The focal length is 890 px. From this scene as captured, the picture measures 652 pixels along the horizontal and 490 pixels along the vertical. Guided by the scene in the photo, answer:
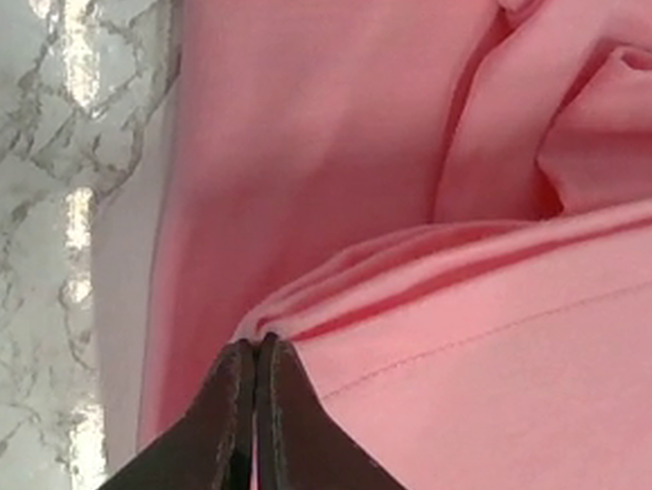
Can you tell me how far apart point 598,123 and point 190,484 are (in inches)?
6.17

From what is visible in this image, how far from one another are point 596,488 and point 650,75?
111 mm

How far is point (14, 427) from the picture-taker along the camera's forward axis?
185 mm

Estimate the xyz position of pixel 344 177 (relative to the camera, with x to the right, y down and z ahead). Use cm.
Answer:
(0.4, -1.4, 19.0)

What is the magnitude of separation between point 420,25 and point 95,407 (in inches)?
4.22

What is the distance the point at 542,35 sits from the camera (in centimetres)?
18.8

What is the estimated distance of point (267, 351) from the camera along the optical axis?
0.138m

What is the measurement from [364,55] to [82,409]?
0.097 metres

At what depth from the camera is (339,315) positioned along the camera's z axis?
0.156 m

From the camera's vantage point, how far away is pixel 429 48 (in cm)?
18.3

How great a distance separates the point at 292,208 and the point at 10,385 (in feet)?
0.228

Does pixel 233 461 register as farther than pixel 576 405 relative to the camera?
No

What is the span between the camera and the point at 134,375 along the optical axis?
0.640ft

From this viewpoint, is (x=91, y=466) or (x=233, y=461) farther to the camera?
(x=91, y=466)

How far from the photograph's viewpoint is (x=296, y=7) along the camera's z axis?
165 mm

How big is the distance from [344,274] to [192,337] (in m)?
0.047

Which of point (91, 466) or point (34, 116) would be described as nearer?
point (34, 116)

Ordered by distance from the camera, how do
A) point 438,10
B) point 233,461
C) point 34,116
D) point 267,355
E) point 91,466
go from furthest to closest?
point 91,466
point 438,10
point 34,116
point 267,355
point 233,461

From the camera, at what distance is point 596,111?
0.689ft

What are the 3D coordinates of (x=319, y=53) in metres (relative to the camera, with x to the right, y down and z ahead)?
(-0.002, -0.037, 0.172)

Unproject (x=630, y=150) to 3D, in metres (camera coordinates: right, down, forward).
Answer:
(0.073, -0.023, 0.218)

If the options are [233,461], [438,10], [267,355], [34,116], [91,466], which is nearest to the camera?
[233,461]

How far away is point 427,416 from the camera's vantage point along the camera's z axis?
19.4cm
